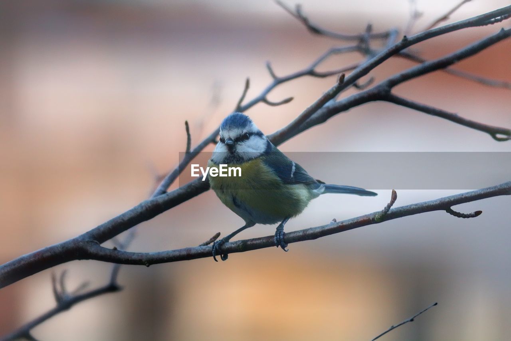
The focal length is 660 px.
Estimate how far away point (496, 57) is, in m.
0.587
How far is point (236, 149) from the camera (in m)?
0.442
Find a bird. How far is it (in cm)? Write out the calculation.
Pixel: (262, 180)
Endpoints: (216, 146), (302, 210)
Size in the image = √((302 − 216)² + (210 − 146)²) = 107 px
Actual size ≈ 7.2 cm
Distance from the camera = focal length × actual size ÷ size in the image = 660 × 7.2 ÷ 107 = 44.4 cm
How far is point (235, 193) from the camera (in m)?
0.435
